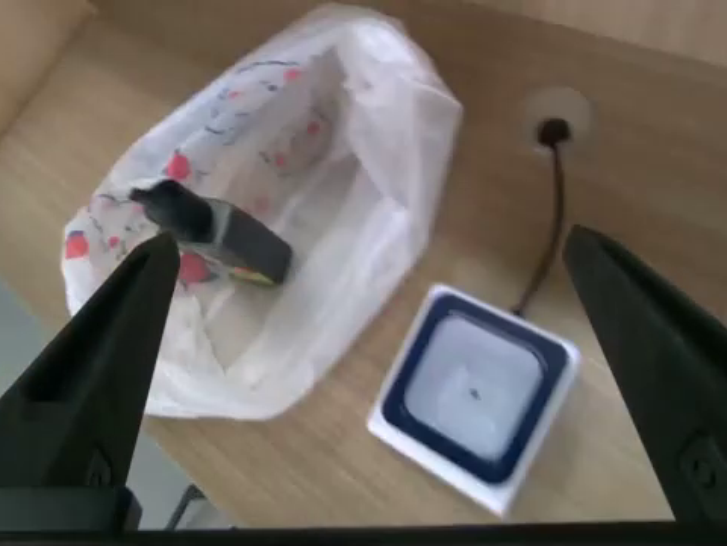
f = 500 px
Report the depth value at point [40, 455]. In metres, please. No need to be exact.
0.06 metres
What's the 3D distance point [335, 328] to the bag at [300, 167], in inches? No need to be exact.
7 inches
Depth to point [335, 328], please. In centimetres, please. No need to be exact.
34 centimetres
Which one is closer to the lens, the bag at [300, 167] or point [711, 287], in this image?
point [711, 287]
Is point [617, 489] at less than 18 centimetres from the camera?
no
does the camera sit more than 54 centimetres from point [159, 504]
yes
